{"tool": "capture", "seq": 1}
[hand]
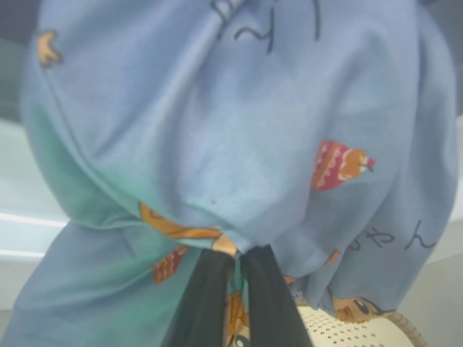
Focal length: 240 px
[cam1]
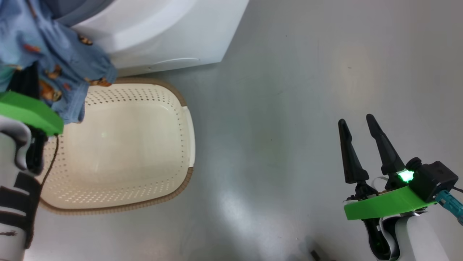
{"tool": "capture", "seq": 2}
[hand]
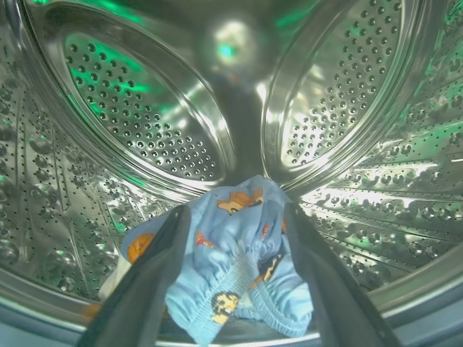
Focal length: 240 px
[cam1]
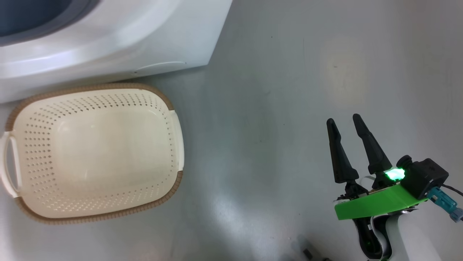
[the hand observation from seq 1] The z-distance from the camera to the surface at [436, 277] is 36 centimetres.
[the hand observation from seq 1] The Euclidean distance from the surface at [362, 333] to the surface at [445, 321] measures 23 centimetres.
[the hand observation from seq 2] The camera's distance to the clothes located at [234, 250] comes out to 15 centimetres.
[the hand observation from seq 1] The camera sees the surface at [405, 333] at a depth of 20 centimetres.
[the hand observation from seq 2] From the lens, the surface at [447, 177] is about 24 centimetres away.
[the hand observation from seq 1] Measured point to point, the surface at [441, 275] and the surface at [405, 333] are 25 centimetres apart.
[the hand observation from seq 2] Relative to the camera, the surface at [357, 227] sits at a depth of 30 centimetres.
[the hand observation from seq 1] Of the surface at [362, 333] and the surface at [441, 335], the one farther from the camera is the surface at [441, 335].
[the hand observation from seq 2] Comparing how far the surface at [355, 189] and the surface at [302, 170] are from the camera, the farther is the surface at [302, 170].
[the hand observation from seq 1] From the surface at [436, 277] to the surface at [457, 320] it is 6 centimetres.
